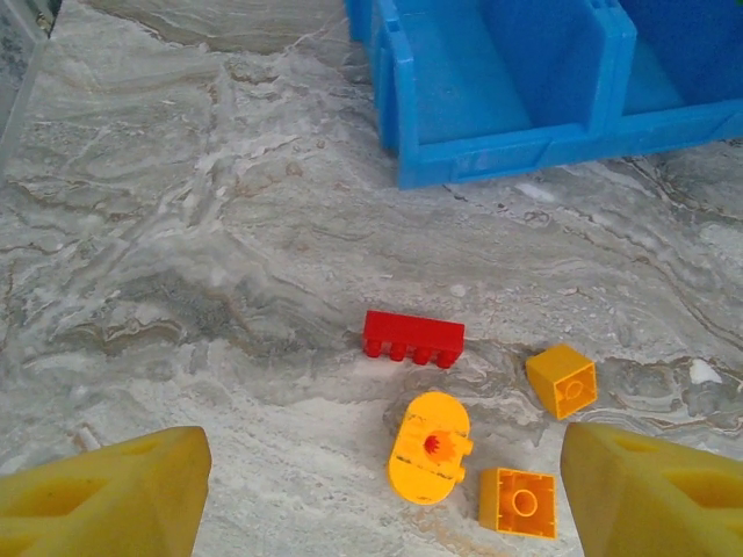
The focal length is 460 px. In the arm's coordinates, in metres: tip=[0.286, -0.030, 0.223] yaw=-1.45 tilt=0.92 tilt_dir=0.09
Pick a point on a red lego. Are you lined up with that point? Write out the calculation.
Red lego: at (398, 335)
Spot straight below the gripper: (370, 491)
Offset right in the picture ≈ 0.017 m
Offset up in the picture ≈ 0.089 m
Picture right, in the arm's axes = (cos(yaw), sin(yaw)) = (cos(-1.45), sin(-1.45)) = (0.121, -0.993)
Picture up, in the arm's axes = (-sin(yaw), cos(yaw)) = (0.993, 0.121)
Move = offset right × picture right + offset up × picture up = 0.017 × (0.121, -0.993) + 0.089 × (0.993, 0.121) = (0.090, -0.006) m
New position = tip + move = (0.286, -0.030) + (0.090, -0.006) = (0.376, -0.036) m
Distance to move = √(0.090² + (-0.006)²) = 0.090 m
Lined up (within 0.02 m)? 0.090 ≥ 0.02, so no
